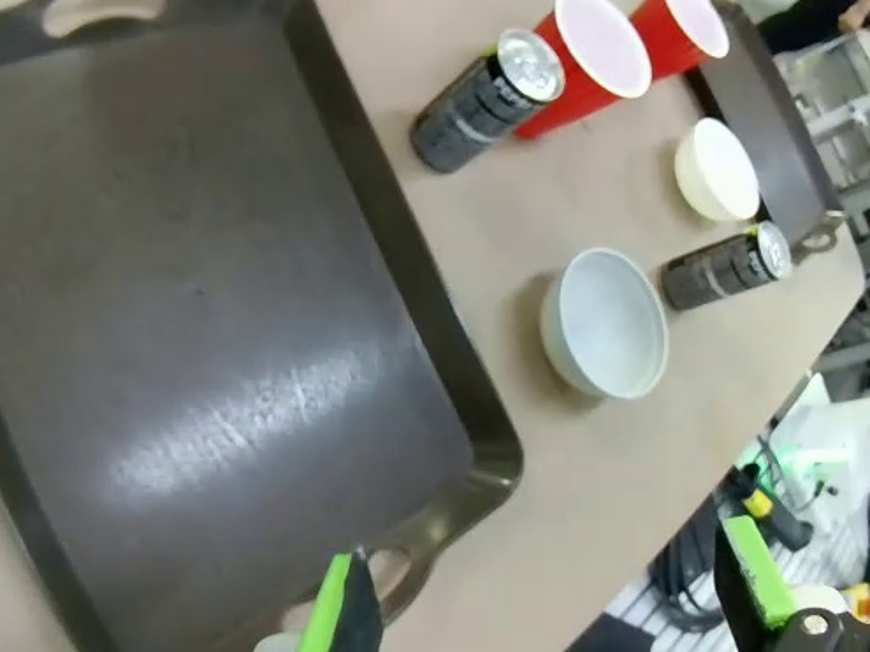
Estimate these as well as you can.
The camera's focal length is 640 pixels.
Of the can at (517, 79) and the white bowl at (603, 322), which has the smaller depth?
the can

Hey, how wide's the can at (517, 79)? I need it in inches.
1.9 in

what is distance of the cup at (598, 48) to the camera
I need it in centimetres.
44.2 cm

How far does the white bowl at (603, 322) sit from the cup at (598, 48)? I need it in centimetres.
21.4 cm

